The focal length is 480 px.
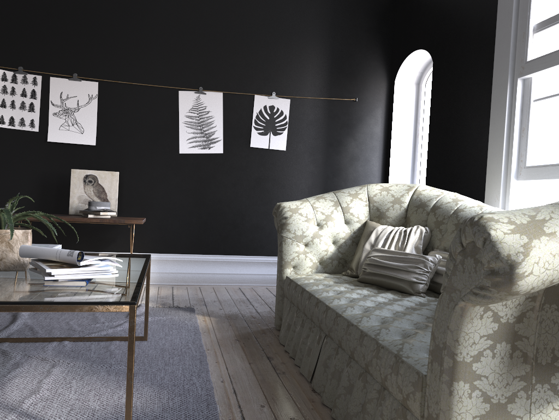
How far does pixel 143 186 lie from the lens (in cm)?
510

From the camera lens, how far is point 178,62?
5.11 m

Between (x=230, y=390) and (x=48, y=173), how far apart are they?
3.50 m

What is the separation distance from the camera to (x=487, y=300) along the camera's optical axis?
125 centimetres

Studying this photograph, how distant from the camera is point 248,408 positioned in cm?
221

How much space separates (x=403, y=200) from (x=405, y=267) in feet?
2.86

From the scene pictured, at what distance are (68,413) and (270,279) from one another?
345 cm

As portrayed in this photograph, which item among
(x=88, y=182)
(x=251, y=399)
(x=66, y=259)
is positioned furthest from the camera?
(x=88, y=182)

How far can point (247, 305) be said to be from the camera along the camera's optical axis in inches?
172

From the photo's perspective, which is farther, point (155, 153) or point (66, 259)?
point (155, 153)

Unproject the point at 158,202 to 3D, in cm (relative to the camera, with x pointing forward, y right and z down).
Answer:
(513, -129, -18)

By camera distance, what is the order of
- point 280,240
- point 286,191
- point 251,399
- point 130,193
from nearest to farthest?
point 251,399 < point 280,240 < point 130,193 < point 286,191

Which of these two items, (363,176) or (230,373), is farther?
(363,176)

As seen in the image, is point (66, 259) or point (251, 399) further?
point (251, 399)

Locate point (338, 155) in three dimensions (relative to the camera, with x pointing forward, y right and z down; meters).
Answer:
(5.56, 0.68, -0.74)

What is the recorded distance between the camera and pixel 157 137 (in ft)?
16.7

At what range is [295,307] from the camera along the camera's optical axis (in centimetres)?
318

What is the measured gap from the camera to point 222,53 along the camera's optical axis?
5.21m

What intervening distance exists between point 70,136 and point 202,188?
1419mm

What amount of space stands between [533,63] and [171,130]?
341 centimetres

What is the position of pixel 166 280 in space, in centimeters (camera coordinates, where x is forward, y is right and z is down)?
(515, -121, 64)

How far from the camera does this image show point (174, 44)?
5.09 meters

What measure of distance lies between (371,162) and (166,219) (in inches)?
95.5
